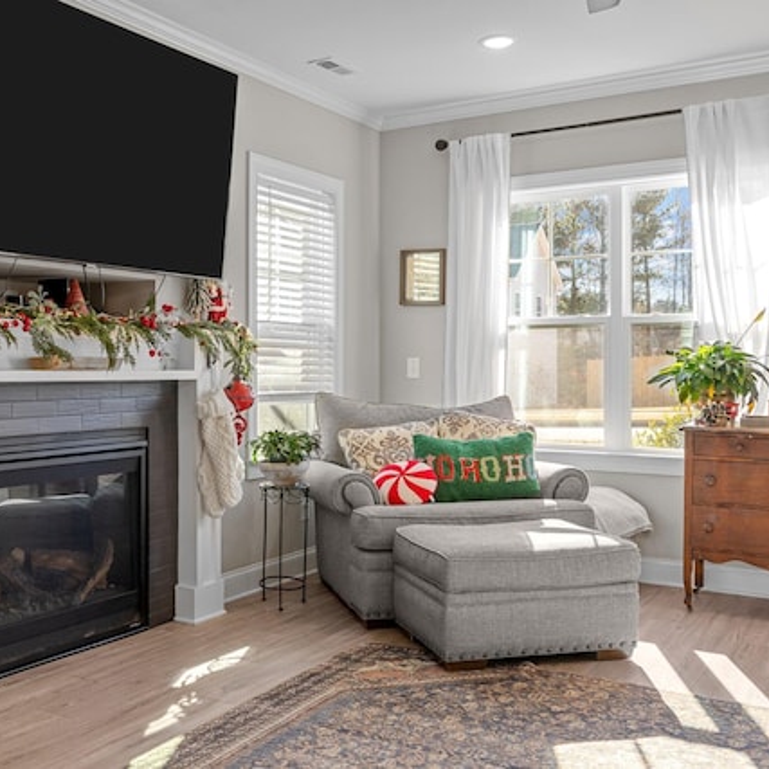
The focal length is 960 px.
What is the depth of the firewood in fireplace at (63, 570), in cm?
371.9
